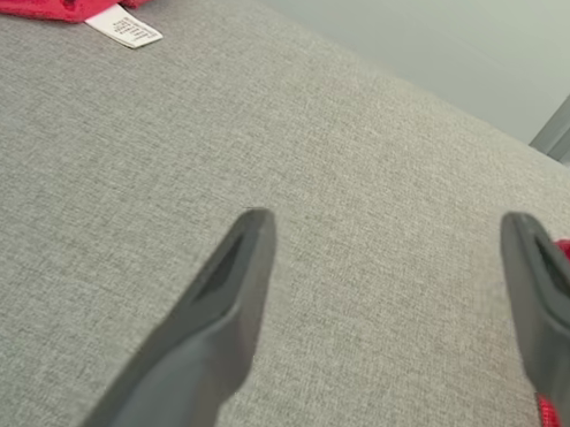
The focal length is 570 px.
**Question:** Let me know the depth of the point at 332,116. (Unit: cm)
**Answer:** 33.1

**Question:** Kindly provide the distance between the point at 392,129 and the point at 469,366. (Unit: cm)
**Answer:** 16.7

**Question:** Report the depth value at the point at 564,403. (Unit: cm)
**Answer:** 7.3

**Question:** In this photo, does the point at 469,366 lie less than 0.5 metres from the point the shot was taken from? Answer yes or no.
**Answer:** yes

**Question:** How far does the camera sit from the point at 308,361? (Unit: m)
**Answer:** 0.211

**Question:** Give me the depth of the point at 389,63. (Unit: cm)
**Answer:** 71.8

